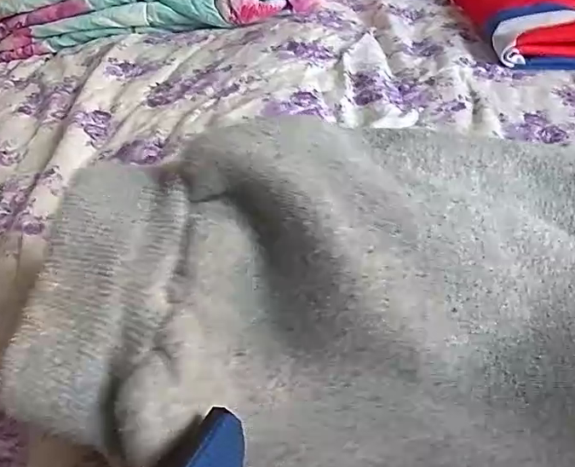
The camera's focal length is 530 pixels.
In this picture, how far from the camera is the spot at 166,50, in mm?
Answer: Depth: 473 mm.
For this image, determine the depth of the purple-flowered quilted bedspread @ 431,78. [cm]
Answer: It's 37.0 cm away.
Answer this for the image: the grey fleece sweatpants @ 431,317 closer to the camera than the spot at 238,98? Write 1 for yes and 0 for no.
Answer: 1
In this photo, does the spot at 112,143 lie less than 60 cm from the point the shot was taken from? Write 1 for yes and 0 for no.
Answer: 1
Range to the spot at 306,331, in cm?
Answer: The spot at 306,331 sits about 14.7 cm away.
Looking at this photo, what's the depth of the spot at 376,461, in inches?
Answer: It's roughly 4.9 in from the lens.
